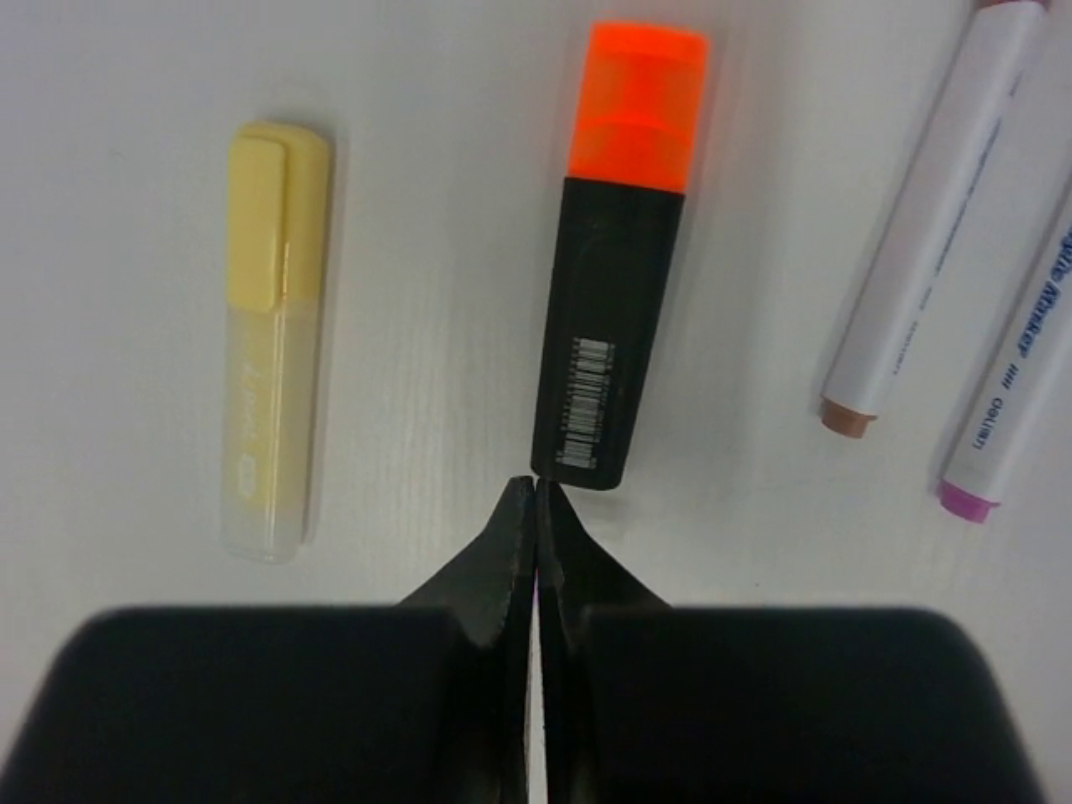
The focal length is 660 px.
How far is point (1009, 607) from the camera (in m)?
0.163
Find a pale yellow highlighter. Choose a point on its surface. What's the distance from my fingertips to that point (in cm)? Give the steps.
Where the fingertips would meet: at (534, 494), depth ≈ 14.9 cm
Pale yellow highlighter: at (280, 163), depth ≈ 15.6 cm
Forward = object depth - fingertip depth = 15.6 - 14.9 = 0.7 cm
Right of the fingertips ≈ -6.1 cm
Down from the fingertips ≈ -7.8 cm
Straight-line distance = √(forward² + right² + down²) = √(0.7² + (-6.1)² + (-7.8)²) = 9.9 cm
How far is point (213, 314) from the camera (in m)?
0.183
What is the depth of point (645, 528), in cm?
17.5
